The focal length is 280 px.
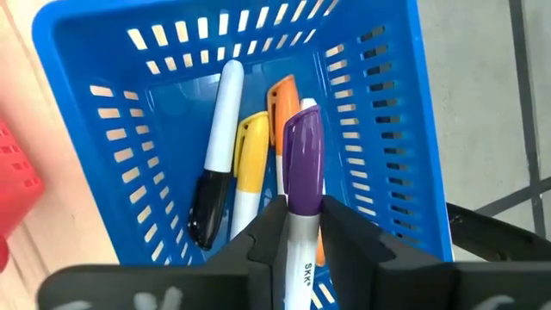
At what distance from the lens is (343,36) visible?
0.12 metres

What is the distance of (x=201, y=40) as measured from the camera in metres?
0.10

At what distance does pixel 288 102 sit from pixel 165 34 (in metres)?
0.06

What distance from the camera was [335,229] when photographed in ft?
0.28

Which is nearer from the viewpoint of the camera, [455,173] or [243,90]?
[243,90]

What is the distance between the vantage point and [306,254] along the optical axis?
9.9 cm

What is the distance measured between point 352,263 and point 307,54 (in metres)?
0.11

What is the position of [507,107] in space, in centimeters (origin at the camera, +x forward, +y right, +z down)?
(130.6, 109.7, -23.3)

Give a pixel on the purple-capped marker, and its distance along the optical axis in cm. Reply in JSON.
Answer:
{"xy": [300, 164], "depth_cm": 9.6}

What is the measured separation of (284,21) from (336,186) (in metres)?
0.09

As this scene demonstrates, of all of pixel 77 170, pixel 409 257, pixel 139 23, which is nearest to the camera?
pixel 409 257

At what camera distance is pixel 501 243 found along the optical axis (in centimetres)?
18.9

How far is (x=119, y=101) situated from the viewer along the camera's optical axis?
10.0 cm

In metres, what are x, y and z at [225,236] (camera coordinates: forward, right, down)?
(0.144, -0.026, 0.041)

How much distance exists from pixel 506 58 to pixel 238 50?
162.9 cm

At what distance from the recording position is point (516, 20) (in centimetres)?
126.3

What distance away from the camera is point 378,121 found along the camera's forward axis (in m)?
0.13

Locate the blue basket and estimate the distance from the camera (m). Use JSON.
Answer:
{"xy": [392, 112], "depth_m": 0.116}

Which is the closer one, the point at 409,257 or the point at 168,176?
the point at 409,257
